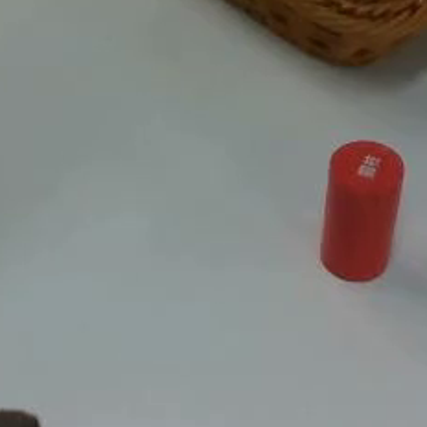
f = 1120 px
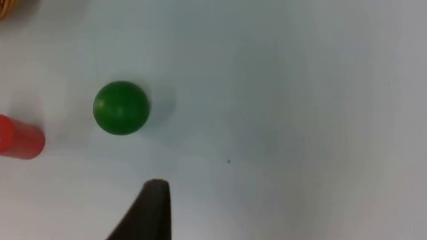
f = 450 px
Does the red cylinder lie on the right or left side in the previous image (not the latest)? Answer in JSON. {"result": "right"}
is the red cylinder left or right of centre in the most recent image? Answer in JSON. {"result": "left"}
